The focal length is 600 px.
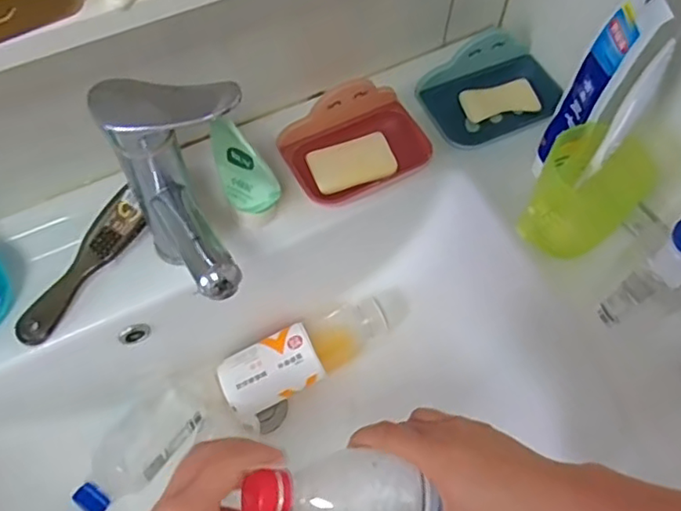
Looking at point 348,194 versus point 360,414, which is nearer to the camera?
point 348,194

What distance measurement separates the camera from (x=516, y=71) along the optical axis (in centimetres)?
64.8

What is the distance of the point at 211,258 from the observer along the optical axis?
0.386m

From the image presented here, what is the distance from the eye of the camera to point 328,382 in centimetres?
66.9

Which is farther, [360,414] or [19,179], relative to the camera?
[360,414]

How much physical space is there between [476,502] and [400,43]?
462 millimetres

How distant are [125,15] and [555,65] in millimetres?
469

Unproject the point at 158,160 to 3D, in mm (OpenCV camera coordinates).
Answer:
(-131, -69, 436)

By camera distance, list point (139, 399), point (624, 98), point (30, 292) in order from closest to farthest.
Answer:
point (624, 98) → point (30, 292) → point (139, 399)

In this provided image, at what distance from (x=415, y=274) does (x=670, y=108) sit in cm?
28.7

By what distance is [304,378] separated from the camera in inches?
24.58

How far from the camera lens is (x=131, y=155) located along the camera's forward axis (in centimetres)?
41.9

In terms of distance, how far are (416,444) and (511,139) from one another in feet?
1.083

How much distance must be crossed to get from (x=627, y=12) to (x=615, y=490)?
1.097 feet

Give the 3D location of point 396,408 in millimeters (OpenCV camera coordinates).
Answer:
(61, 166, 651)

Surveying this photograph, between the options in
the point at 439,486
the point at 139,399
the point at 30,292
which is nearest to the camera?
the point at 439,486

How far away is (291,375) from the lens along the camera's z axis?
620mm

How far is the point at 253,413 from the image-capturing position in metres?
0.617

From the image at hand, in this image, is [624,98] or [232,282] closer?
[232,282]

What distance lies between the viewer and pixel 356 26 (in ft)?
2.068

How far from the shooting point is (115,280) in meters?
0.607

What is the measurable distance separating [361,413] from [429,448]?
0.908ft

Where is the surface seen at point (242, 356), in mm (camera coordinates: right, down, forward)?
(-102, 106, 630)
